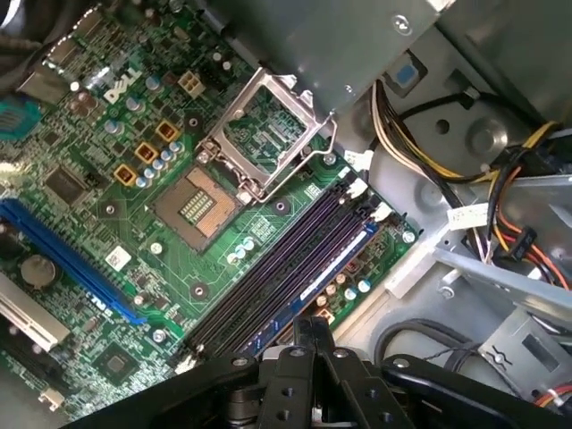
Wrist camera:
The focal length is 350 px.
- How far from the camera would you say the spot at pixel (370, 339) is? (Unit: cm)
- Approx. 25.0 centimeters.
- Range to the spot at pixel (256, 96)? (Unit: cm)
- Approx. 21.9 centimeters.
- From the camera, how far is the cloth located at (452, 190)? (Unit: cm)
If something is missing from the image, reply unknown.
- unknown
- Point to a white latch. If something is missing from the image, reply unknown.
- (357, 188)
